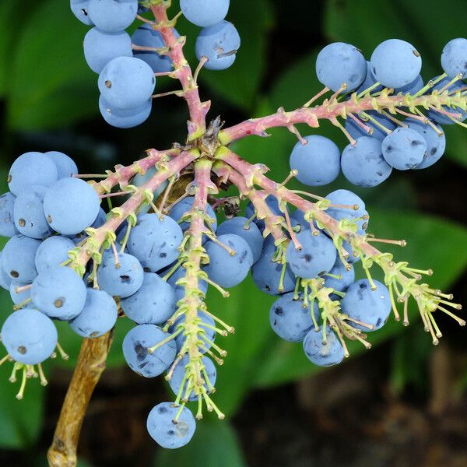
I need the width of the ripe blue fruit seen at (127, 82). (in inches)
0.4 inches
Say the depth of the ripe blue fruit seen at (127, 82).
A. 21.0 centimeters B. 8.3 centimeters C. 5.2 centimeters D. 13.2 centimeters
A
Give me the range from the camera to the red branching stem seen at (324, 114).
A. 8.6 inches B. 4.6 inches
A
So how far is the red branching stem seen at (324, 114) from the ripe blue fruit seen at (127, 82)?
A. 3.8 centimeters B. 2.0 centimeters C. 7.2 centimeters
A
